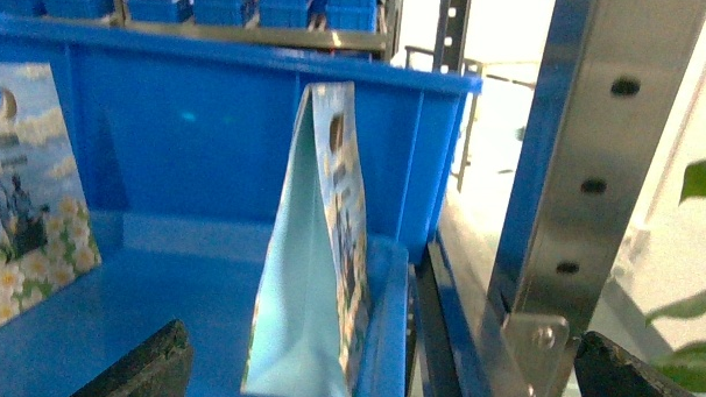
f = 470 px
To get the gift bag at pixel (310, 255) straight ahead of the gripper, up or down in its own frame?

down

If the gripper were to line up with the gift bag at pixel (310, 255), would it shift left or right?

left

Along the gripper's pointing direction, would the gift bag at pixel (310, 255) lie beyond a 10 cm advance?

yes

